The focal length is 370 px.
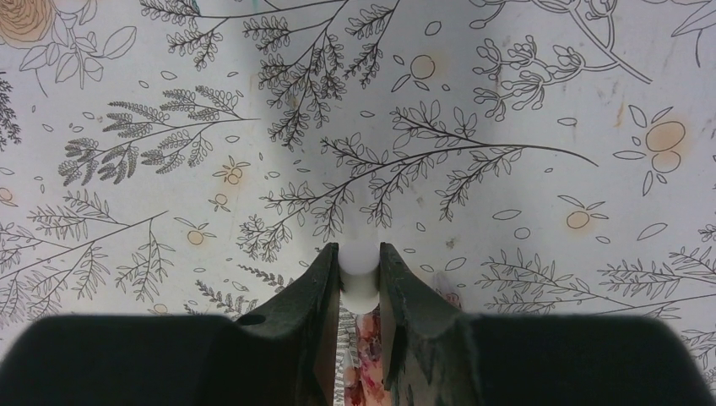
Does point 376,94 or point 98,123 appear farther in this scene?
point 98,123

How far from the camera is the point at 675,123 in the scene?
132 millimetres

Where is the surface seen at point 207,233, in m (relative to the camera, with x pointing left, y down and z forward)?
(0.077, 0.013, 0.181)

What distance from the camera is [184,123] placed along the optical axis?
161 mm

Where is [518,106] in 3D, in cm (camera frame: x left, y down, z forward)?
(-6.0, -3.8, 13.8)

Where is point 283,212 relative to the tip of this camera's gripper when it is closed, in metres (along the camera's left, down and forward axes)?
(0.036, -0.016, 0.021)

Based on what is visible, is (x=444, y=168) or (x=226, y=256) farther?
(x=226, y=256)

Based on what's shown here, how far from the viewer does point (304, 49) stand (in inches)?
5.60

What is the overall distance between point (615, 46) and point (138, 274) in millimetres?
240

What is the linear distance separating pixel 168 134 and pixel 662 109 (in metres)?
0.20

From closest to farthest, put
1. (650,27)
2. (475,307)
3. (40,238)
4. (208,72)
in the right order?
(650,27), (208,72), (475,307), (40,238)

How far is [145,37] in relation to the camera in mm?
150

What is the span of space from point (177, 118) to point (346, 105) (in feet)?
0.25

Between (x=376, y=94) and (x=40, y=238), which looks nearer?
(x=376, y=94)

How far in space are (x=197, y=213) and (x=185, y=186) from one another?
0.01 meters

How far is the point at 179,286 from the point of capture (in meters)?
0.20

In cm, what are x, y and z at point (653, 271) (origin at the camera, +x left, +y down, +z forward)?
(-12.4, 2.7, 15.4)

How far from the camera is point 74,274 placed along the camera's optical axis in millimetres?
204

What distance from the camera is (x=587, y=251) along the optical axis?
0.15 metres

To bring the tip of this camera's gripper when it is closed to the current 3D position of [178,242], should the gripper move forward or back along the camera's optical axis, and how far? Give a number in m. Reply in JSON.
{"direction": "forward", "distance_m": 0.036}

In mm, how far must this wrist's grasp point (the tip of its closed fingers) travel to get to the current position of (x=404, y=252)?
28

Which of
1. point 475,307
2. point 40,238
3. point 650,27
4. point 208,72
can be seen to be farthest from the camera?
point 40,238

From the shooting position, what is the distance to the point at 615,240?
0.496 ft

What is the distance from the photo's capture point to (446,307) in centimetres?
8.3

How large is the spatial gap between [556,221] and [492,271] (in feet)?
0.11

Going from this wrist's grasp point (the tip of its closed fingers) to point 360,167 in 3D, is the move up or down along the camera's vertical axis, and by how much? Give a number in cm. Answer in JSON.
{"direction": "up", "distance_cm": 3.5}

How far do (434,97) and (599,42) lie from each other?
0.194 ft
